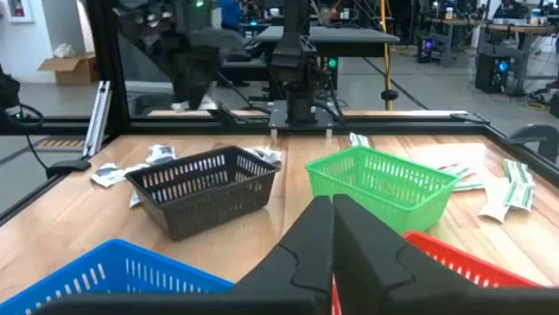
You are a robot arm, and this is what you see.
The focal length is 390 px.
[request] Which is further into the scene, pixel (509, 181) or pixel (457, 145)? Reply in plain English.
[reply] It's pixel (457, 145).
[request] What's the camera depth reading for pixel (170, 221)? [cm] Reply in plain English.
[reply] I'd estimate 40.7 cm.
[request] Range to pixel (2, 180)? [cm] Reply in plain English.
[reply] Maybe 245.9 cm.
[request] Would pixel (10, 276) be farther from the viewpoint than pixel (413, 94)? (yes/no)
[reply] No.
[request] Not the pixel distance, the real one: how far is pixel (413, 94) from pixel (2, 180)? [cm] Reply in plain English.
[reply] Straight line: 332.1 cm.
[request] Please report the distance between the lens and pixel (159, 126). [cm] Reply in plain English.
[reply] Close to 78.0 cm.
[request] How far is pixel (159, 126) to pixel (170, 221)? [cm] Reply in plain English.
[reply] About 41.4 cm.
